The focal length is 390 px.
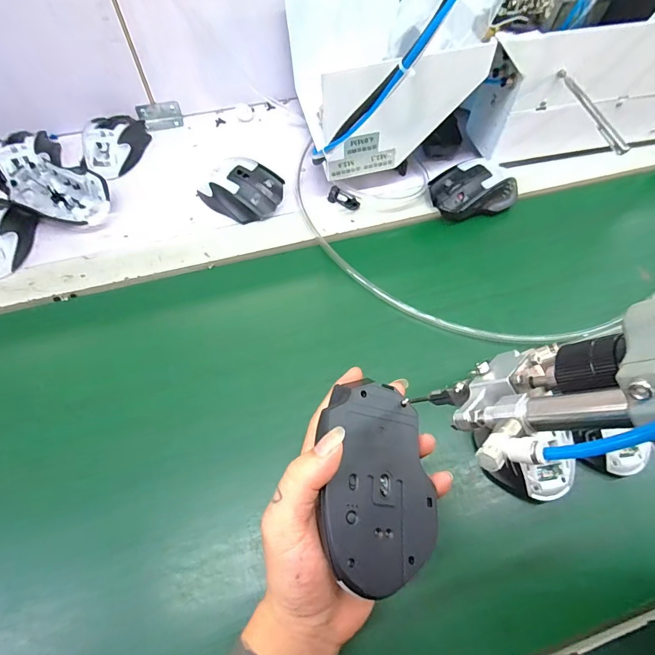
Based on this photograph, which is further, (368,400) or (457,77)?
(457,77)

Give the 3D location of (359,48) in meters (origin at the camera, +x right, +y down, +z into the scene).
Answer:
(0.040, -0.350, 0.485)

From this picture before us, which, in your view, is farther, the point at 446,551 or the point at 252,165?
the point at 252,165

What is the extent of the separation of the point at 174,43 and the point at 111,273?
32.2 cm

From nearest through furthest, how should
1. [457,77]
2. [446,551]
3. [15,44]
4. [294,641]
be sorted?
[294,641] → [446,551] → [457,77] → [15,44]

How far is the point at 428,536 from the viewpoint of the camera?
225 millimetres

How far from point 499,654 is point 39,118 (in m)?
0.79

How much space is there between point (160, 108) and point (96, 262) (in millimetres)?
278

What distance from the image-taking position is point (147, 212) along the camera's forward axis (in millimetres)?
475

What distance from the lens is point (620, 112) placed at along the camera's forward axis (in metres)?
0.48

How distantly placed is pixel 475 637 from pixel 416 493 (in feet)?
0.51

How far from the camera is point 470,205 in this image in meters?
0.46

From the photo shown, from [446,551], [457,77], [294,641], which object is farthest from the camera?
[457,77]

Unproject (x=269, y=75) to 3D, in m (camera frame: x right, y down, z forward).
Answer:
(-0.084, -0.362, 0.557)

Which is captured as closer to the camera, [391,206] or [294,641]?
[294,641]

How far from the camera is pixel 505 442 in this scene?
141 mm

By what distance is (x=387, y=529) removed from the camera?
8.52 inches

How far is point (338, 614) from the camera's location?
0.707 ft

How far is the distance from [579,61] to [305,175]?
1.060 feet

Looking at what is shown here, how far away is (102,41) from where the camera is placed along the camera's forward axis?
476mm

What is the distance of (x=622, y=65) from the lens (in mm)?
421

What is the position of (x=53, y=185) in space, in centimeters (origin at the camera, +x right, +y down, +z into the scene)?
(-33.1, -17.1, 46.7)

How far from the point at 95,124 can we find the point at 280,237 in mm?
301
